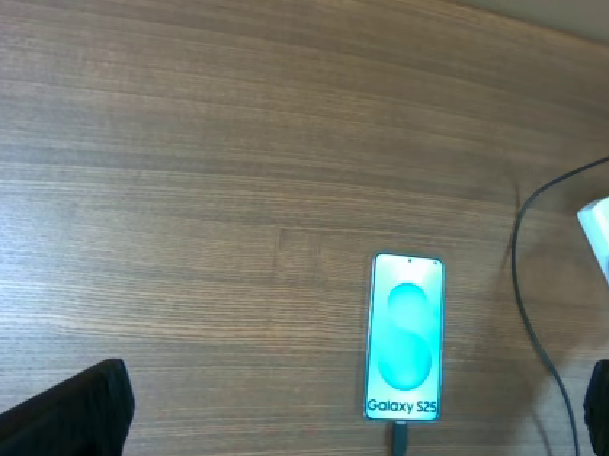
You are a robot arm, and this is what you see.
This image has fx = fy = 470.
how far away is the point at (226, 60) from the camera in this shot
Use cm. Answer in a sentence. The distance between the lens and the point at (226, 60) is 45.5 cm.
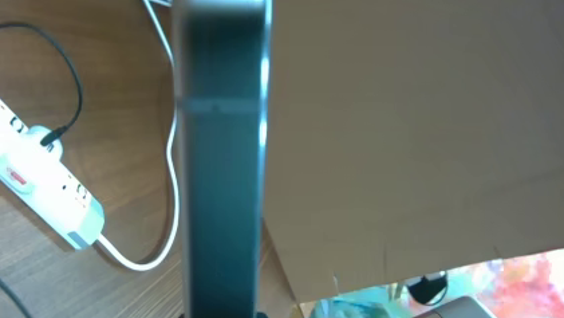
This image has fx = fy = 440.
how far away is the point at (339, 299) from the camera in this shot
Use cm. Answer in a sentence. The distance between the lens and the point at (339, 299) is 239.7 cm.
